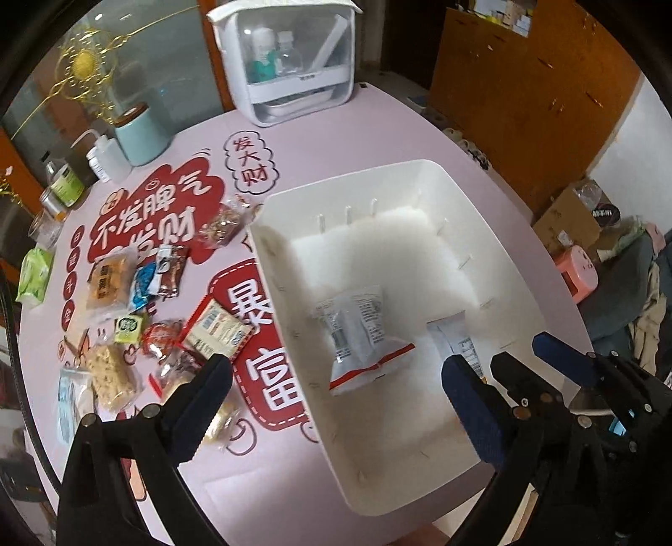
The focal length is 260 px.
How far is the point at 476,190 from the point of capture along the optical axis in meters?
0.393

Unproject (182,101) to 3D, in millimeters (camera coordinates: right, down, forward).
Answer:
(-392, -476, 457)

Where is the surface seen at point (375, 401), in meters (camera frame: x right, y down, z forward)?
(0.044, 0.126, 0.256)

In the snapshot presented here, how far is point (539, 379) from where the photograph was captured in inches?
3.82

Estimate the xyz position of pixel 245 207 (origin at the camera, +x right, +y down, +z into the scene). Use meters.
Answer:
(-0.136, -0.118, 0.368)

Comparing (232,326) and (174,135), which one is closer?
(232,326)

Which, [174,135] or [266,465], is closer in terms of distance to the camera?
[266,465]

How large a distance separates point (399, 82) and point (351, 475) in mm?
3169

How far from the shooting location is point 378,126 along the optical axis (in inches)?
18.39

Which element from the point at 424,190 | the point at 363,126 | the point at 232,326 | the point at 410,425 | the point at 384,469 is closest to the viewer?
the point at 384,469

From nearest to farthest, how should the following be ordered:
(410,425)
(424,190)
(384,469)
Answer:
(384,469) → (410,425) → (424,190)

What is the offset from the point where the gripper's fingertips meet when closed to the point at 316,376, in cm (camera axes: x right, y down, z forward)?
(-1.9, 6.2, 13.2)

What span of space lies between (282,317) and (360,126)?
44.2 centimetres

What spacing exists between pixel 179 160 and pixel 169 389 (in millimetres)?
458

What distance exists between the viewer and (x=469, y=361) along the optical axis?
26.6 cm

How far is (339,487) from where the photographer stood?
0.481ft

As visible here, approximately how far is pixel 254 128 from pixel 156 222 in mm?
287

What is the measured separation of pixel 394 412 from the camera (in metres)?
0.250

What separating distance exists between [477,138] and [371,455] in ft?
6.773

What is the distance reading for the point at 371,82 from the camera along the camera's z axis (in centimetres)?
210.3

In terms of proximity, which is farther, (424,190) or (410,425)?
(424,190)

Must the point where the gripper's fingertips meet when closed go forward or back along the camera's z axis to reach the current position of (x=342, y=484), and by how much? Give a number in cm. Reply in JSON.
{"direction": "forward", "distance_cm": 2.3}

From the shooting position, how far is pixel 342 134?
17.79 inches

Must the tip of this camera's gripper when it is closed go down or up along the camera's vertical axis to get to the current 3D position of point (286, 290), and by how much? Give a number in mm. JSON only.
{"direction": "up", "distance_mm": 27}

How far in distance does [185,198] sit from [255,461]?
0.420 metres

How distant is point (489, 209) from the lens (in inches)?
14.70

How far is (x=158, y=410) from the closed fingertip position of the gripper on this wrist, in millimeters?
88
